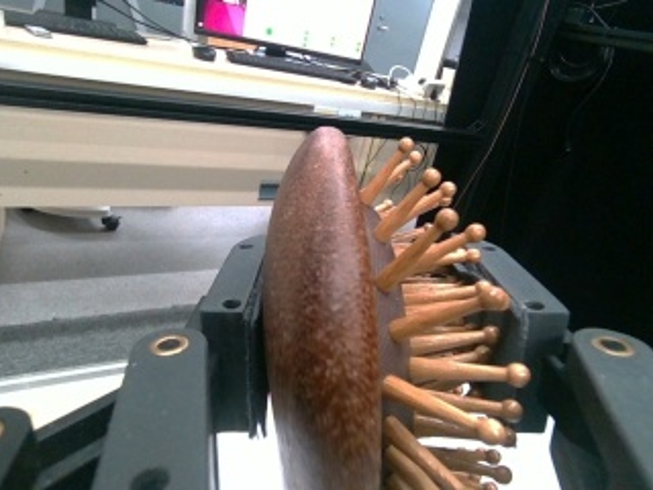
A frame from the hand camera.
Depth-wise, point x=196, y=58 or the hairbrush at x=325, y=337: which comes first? The hairbrush at x=325, y=337.
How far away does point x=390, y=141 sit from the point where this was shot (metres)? 1.564 metres.
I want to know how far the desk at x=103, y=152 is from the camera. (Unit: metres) 1.184 metres.
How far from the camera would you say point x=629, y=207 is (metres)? 1.170 metres.
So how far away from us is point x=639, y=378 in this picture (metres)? 0.063 metres.
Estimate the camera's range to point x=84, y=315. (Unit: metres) 1.320 metres.
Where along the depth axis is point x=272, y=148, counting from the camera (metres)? 1.390 metres.
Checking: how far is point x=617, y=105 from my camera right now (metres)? 1.171 metres.
